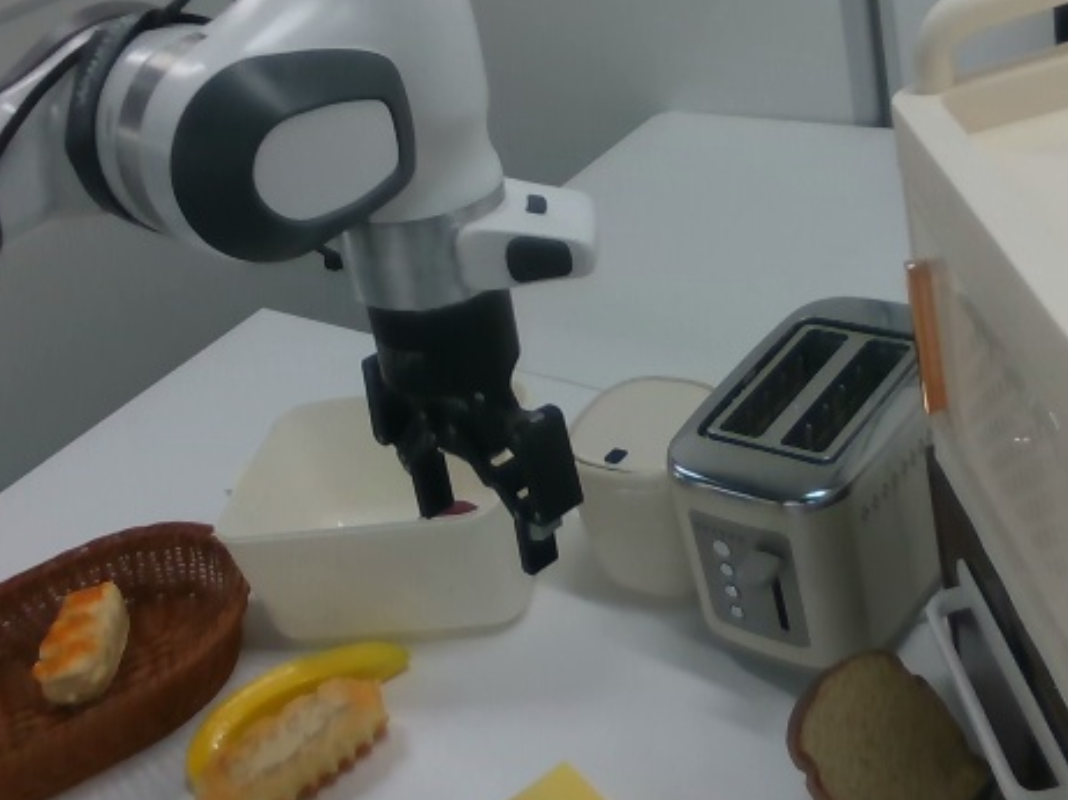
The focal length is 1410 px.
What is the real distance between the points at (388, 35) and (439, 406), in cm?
21.7
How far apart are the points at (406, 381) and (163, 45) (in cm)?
20.4
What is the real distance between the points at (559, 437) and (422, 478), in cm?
12.9
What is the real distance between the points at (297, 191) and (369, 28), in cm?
8.1
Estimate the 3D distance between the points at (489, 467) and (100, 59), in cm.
27.5
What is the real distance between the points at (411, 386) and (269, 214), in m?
0.16
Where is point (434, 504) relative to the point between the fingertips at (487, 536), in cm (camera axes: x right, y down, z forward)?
-3.4, -1.7, 2.3
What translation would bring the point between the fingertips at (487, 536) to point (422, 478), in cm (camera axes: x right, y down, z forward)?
-3.9, -3.3, 1.1
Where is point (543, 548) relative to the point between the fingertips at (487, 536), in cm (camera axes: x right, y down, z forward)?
3.5, 0.1, -4.9
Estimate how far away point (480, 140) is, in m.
0.68
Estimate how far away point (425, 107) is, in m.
0.64
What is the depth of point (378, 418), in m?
0.81
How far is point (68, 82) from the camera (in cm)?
63.3
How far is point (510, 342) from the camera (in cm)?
73.3
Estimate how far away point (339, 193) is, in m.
0.60
